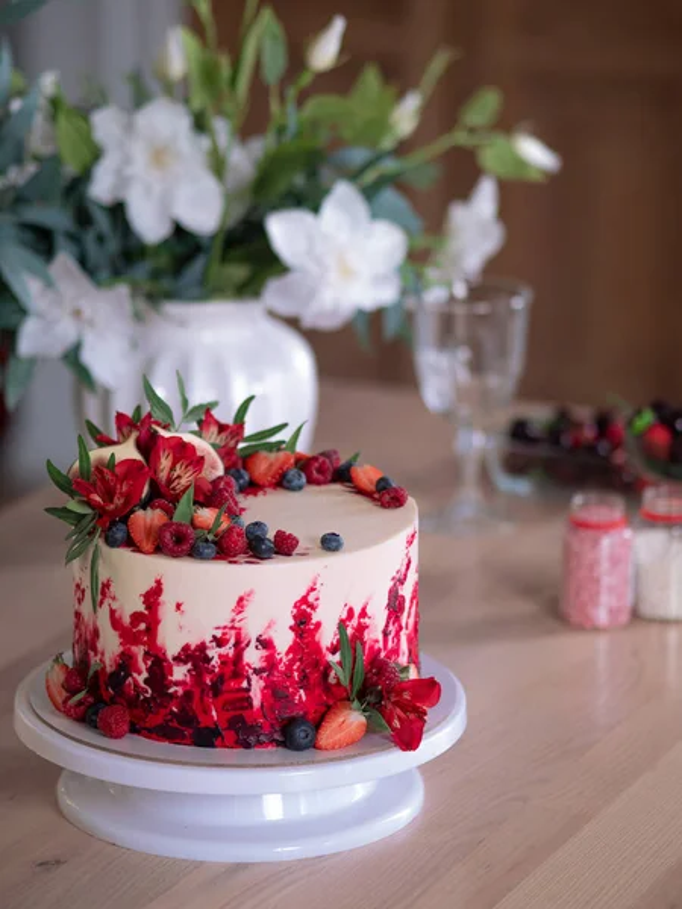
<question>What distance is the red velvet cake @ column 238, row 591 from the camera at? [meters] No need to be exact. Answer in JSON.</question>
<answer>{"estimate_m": 1.32}</answer>
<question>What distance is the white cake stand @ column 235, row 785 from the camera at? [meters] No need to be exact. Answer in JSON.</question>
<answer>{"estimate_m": 1.30}</answer>
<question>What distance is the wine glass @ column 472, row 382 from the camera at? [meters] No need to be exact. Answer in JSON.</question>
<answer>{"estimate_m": 1.92}</answer>
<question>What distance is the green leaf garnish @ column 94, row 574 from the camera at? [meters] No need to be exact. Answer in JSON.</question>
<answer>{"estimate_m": 1.33}</answer>
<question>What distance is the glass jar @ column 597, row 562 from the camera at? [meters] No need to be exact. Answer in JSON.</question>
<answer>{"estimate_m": 1.70}</answer>
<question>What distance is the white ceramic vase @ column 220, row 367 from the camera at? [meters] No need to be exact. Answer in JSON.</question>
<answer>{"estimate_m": 1.85}</answer>
